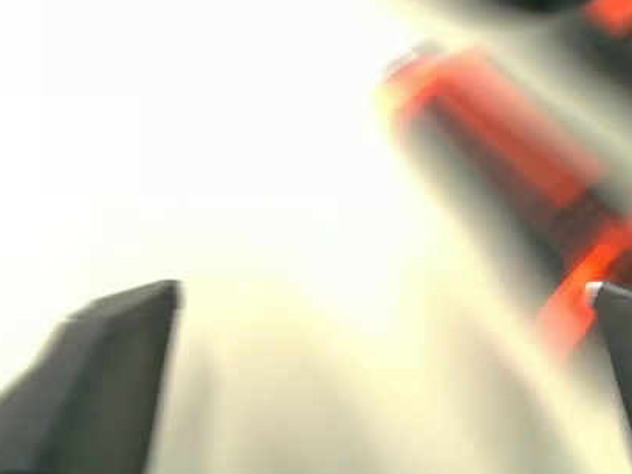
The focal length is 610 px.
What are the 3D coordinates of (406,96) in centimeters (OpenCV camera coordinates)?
(2.7, -4.1, 18.2)

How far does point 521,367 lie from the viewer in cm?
12.8

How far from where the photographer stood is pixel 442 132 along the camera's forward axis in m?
0.170

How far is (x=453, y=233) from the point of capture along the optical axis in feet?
0.512

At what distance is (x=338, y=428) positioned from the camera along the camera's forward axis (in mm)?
119

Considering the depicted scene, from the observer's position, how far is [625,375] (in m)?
0.090

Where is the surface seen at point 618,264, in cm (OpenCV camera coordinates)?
(6.5, 0.6, 12.9)

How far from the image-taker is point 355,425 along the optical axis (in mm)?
120

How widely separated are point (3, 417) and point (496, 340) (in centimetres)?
10.1

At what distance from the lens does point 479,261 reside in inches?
5.86

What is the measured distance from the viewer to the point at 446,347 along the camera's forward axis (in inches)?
5.23

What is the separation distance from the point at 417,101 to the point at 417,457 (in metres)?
0.104

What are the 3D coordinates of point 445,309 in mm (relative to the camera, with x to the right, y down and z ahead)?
(30, 17, 140)

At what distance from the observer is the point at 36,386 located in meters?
0.067
